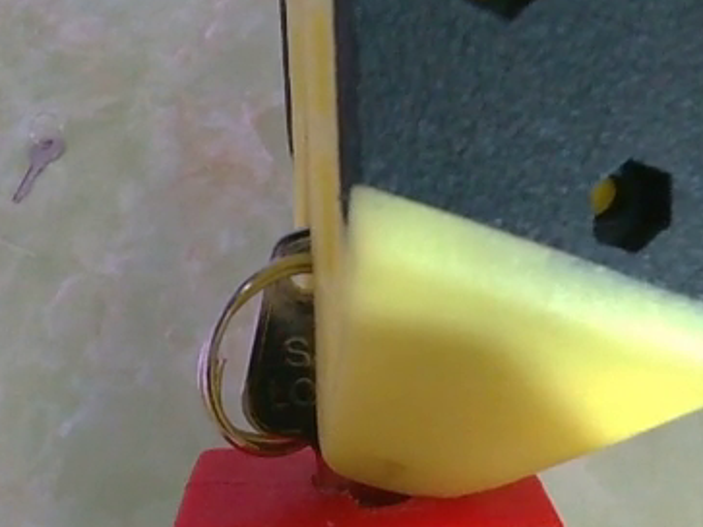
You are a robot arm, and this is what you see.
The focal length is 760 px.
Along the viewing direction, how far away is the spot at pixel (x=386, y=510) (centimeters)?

Approximately 7.3 cm.

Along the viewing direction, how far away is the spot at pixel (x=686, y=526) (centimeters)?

Approximately 23.8 cm.

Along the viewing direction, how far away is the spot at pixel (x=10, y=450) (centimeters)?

Approximately 30.1 cm.

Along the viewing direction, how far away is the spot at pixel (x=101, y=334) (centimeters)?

Approximately 32.8 cm.

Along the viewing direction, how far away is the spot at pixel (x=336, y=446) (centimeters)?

Approximately 7.0 cm.

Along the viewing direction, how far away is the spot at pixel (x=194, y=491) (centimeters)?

Approximately 7.7 cm.

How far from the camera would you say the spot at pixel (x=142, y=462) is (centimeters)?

About 28.8 cm from the camera.

